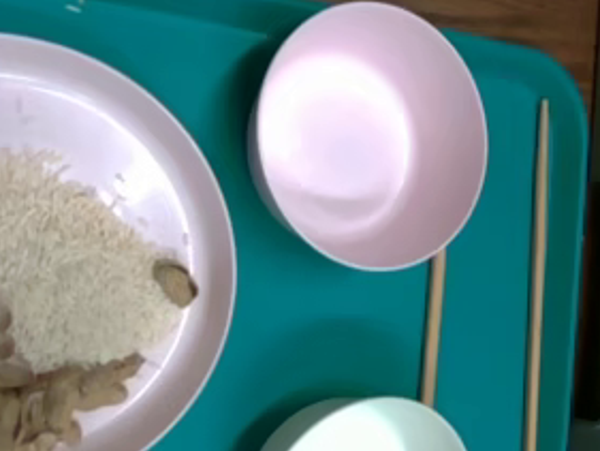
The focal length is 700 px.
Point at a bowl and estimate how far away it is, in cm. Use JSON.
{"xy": [370, 122], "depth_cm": 35.8}
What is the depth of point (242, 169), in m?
0.333
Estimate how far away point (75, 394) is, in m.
0.293
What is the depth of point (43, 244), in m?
0.282
